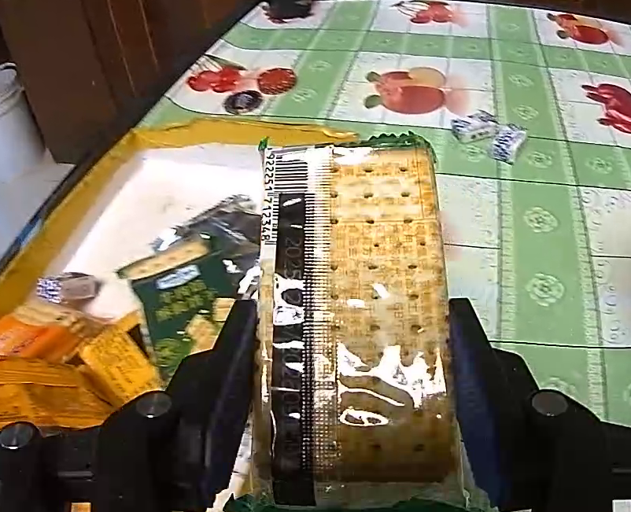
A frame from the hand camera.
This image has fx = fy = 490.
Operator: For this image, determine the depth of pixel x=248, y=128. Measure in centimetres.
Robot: 32.4
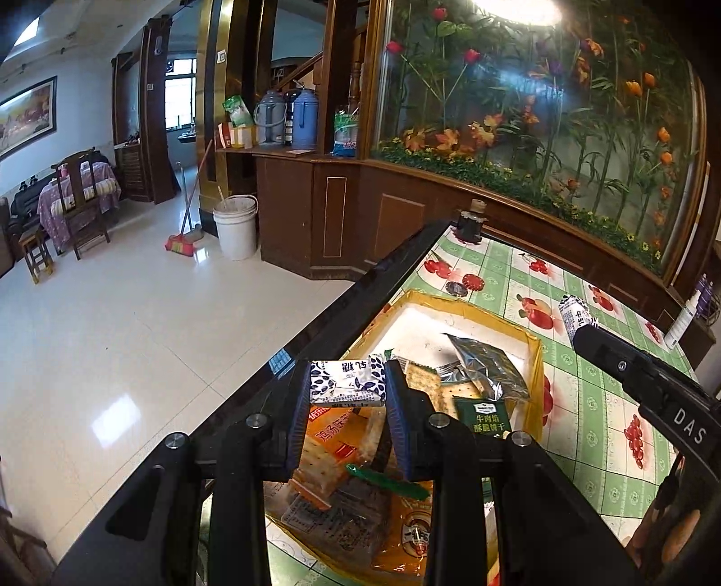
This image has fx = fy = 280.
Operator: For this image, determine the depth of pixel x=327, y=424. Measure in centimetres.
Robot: 17.9
